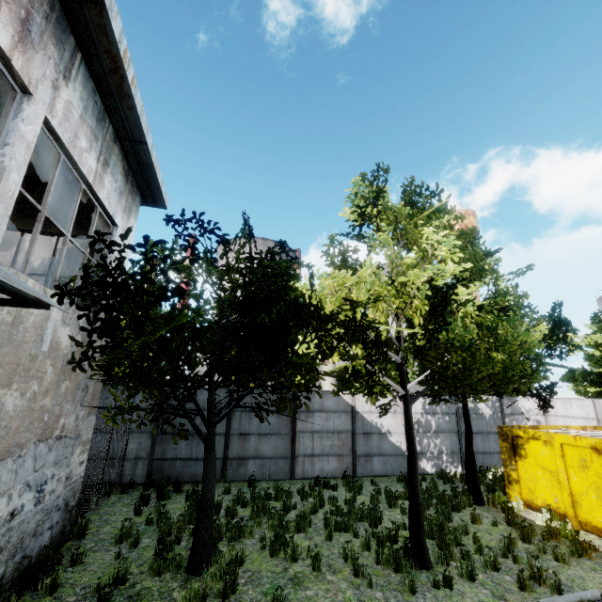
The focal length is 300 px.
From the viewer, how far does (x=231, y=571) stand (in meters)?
5.82

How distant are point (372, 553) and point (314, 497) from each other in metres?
2.74

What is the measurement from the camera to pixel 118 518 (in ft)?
28.6

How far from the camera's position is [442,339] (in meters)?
7.54

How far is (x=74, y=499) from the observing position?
24.6ft

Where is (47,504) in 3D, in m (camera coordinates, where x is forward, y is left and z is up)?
(6.29, 5.30, -4.26)

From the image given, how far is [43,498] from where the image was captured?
6.13 metres

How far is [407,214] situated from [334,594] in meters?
8.32

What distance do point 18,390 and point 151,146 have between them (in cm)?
683

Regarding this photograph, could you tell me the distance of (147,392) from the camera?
616 centimetres

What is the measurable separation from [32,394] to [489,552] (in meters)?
10.1

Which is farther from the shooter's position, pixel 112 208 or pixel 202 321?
pixel 112 208

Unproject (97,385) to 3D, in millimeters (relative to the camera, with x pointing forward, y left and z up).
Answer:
(8172, 5529, -2286)

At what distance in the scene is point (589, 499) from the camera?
8656 millimetres

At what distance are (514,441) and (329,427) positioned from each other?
7.19 metres

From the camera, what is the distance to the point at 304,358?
17.8 metres

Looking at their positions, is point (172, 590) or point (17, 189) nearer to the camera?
point (17, 189)

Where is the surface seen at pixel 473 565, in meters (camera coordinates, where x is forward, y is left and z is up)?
(6.27, -3.60, -5.52)

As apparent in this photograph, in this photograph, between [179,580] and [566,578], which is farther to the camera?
[566,578]

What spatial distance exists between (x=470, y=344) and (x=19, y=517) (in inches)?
383

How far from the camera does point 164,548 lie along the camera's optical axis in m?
7.06

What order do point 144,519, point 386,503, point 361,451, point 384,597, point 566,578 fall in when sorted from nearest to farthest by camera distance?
point 384,597 → point 566,578 → point 144,519 → point 386,503 → point 361,451

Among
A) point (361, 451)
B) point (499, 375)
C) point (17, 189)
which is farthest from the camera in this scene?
point (361, 451)
